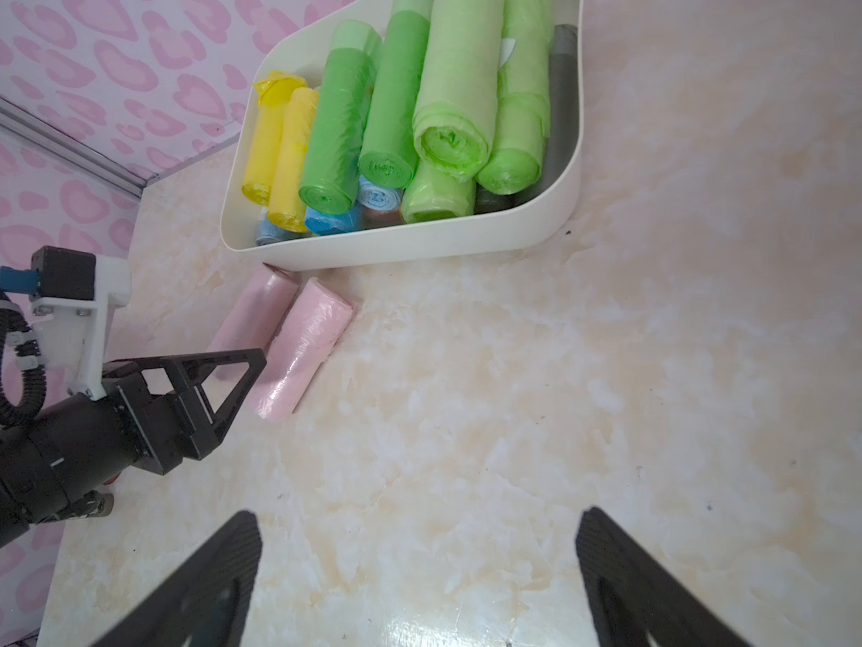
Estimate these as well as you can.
Input: how much to move the arm left or right and up or down so it lines up with the longer bright green roll at (389, 158)
Report lengths in centimeters. Positive means right and down.
Output: -2, -7
Input: How far forward of the tool tip is the longer bright green roll at (389, 158), along the tool axis in centimeters?
Output: 22
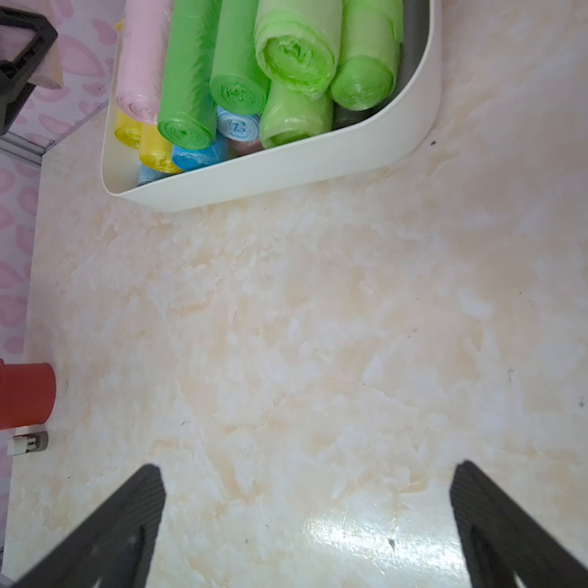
Input: how much to move the arm left or right and up or down so it lines up with the longer bright green roll at (297, 117)
Report lengths in centimeters. Positive means right and down.
Output: -1, -9
Input: How far forward of the tool tip is the longer bright green roll at (297, 117), along the tool axis in centimeters?
Output: 20
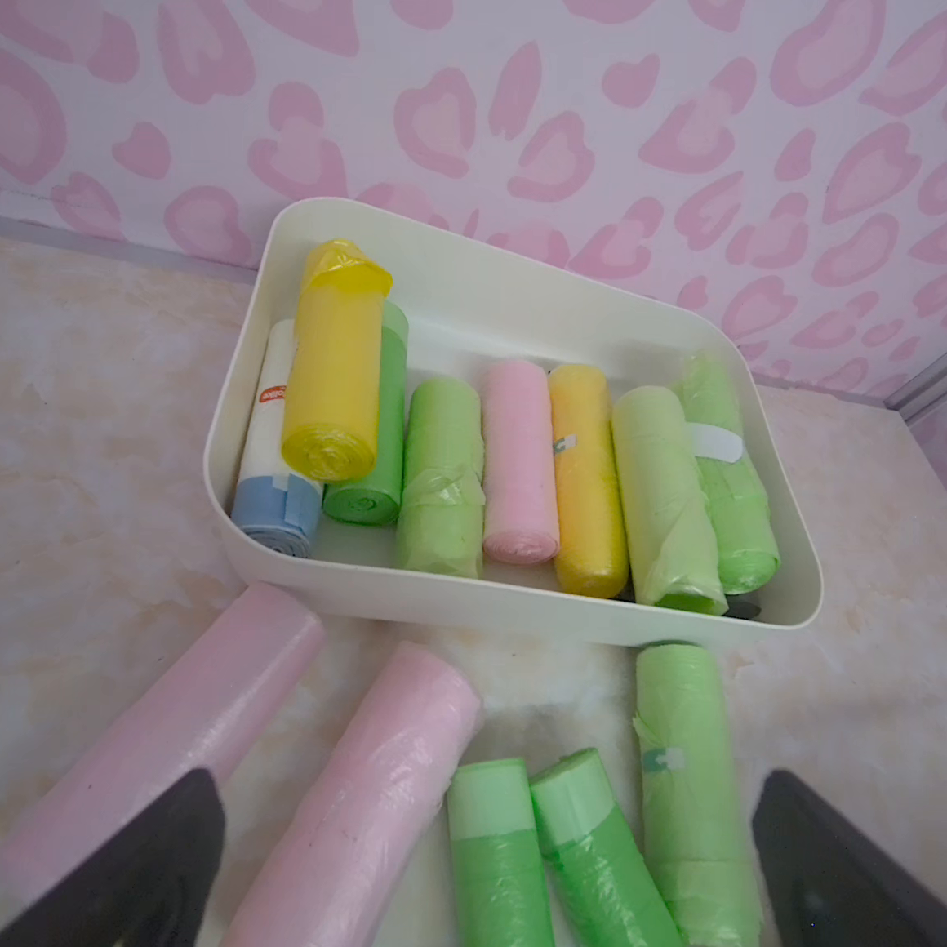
Input: how much to move the arm left or right and up or down so it lines up with the light green roll at (692, 814)
Report lengths in centimeters. Positive means right and down.
Output: +10, +17
Input: How far forward of the tool tip is the storage box at (491, 304), along the tool axis in centimeters?
Output: 38
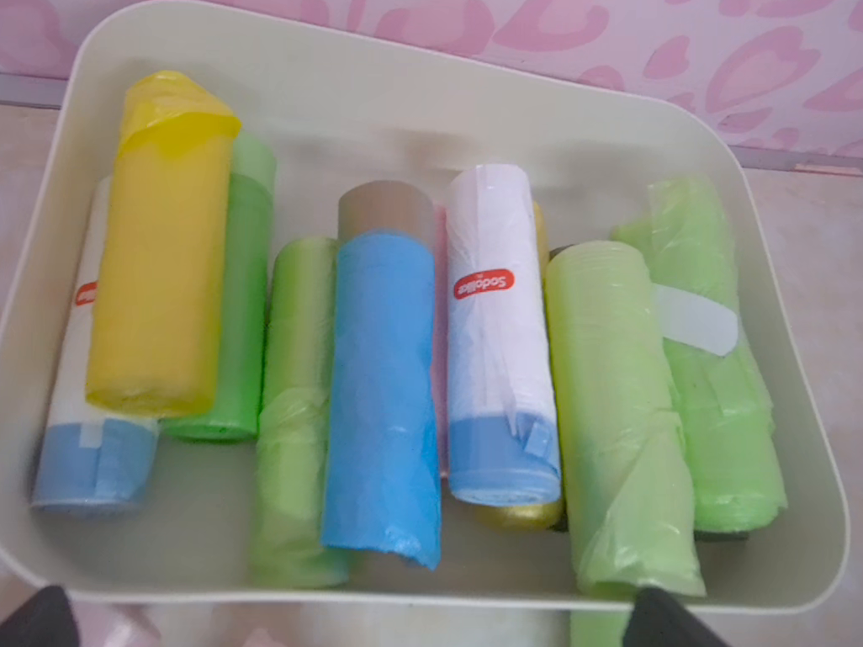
Input: how much to move the arm left or right and up or down so it lines up with the storage box at (359, 107)
Report lengths in centimeters. Use signs: + is right and down.
Output: +1, -3
Input: How far forward of the tool tip is the storage box at (359, 107), along the tool axis in centimeters?
Output: 28
